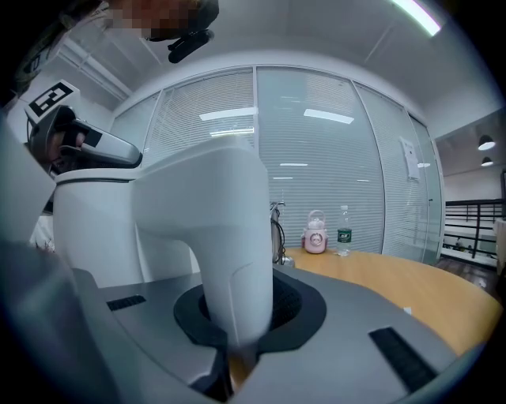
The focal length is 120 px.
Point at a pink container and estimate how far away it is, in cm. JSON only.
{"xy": [315, 235], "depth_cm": 48.9}
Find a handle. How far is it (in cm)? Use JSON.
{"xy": [316, 213], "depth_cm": 51.9}
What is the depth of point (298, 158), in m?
0.740
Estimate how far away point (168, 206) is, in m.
0.057
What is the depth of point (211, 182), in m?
0.055
